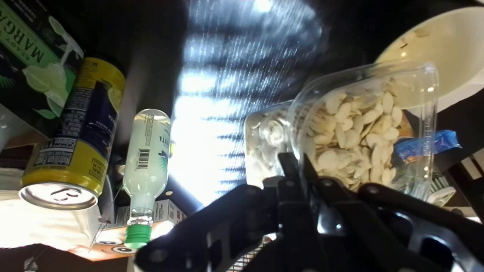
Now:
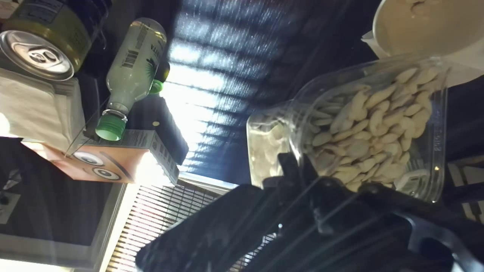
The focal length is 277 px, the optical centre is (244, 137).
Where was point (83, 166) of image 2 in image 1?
[101, 248]
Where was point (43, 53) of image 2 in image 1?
[65, 193]
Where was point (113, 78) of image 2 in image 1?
[131, 182]
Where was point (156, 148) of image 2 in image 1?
[174, 216]
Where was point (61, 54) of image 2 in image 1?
[83, 189]
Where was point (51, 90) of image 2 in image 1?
hidden
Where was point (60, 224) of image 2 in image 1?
out of view
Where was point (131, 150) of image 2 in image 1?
hidden
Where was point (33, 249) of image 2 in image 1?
out of view
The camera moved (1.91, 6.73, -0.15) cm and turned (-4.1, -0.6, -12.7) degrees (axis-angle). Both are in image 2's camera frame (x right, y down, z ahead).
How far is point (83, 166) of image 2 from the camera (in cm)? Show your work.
Same point in image 1: (101, 248)
Lens distortion: small
Without the rotation = (101, 248) rotated by (4.1, 0.6, 12.7) degrees = (89, 193)
Parallax in y = 193 - 166 = 27 px
Pixels from centre = 193 - 137 = 56 px
Depth = (focal length * move down - pixels from centre * move ahead) / parallax = (277 * 6.73 - 56 * (-0.15)) / 27 = (1864.21 - (-8.4)) / 27 = 1872.61 / 27 = 69.4 cm
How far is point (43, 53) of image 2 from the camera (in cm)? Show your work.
Same point in image 1: (65, 193)
Lens distortion: small
Without the rotation = (65, 193) rotated by (4.1, 0.6, 12.7) degrees = (65, 133)
Parallax in y = 133 - 53 = 80 px
Pixels from centre = 133 - 137 = -4 px
Depth = (focal length * move down - pixels from centre * move ahead) / parallax = (277 * 6.73 - (-4) * (-0.15)) / 80 = (1864.21 - 0.6) / 80 = 1863.61 / 80 = 23.3 cm
